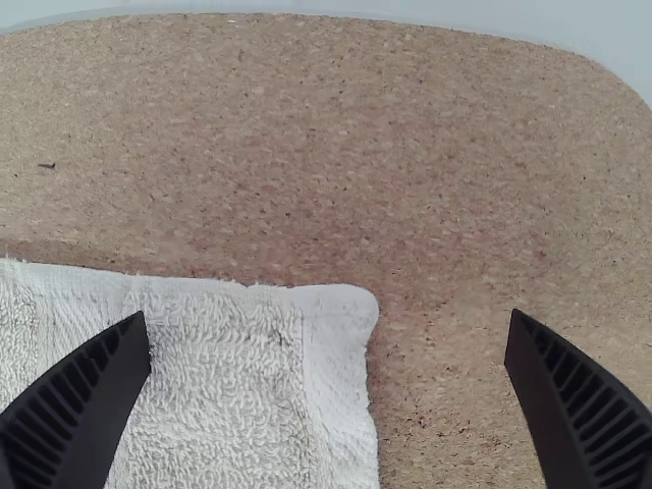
Work out how far the towel at <235, 378> is from the camera's viewpoint. Report lengths in inches. The towel at <235, 378> sits about 4.9 in away.
Estimate the real-world distance between the towel at <235, 378> and the spot at pixel <285, 319>. Report lengths in inches. About 0.7 in.
I want to know how far the spot at pixel <285, 319> is from the camera. Report lengths in inches. Roughly 4.9 in from the viewpoint.
How far does the spot at pixel <473, 222> lie from the point of view of this shot, in inches? About 5.0 in.
Can you estimate how far the spot at pixel <51, 36> is from the spot at pixel <146, 60>, in inches? It's about 1.5 in.
Please report the distance between the lens and the spot at pixel <51, 36>. Report lengths in inches. Somewhere near 5.2 in.
Would the spot at pixel <196, 327> be more than 2.3 in from the camera in this shot? (yes/no) Yes
